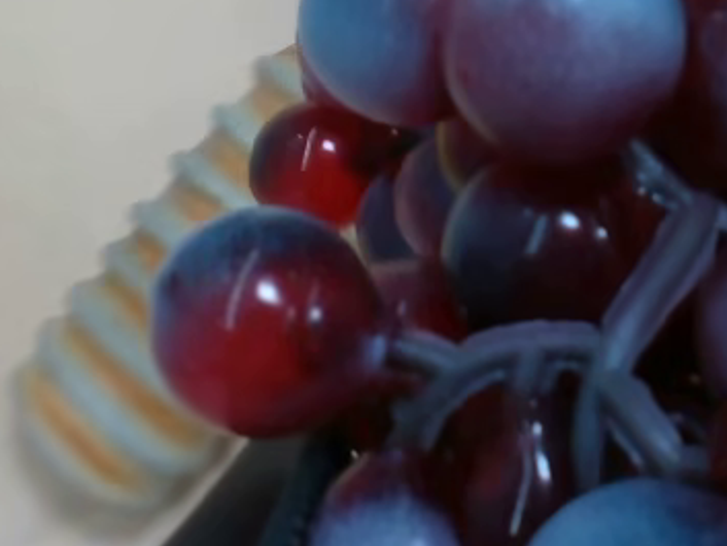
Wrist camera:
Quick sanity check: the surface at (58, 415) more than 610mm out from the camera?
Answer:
Nope.
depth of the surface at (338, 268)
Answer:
Roughly 100mm.
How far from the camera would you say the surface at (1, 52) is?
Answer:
Roughly 413mm.
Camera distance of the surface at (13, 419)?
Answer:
Roughly 401mm.
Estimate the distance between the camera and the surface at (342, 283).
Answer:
Roughly 100mm.
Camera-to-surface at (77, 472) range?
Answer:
Roughly 388mm.
